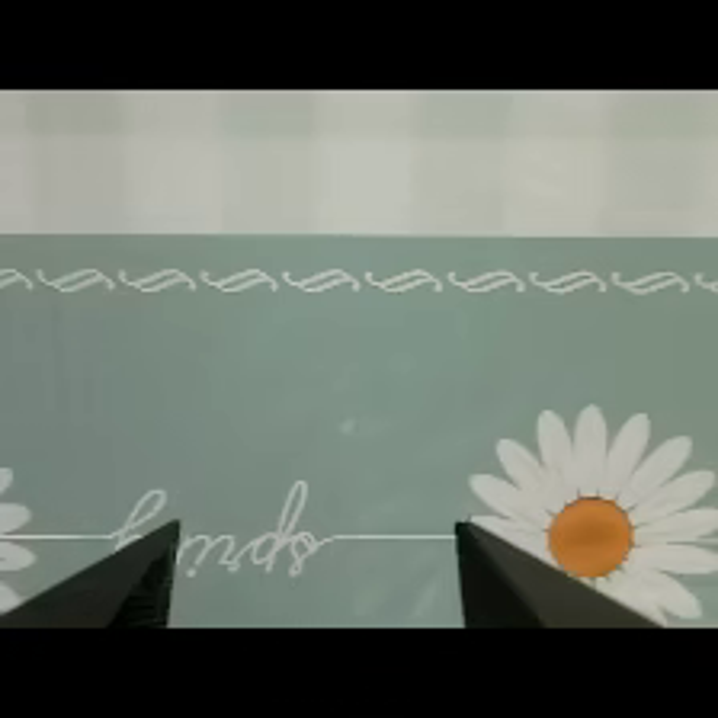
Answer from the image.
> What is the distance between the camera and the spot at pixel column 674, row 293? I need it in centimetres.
33.8
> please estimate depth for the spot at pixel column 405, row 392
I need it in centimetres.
34.4
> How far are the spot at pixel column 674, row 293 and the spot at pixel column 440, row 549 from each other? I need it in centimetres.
16.1
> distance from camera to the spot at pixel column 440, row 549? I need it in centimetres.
35.3
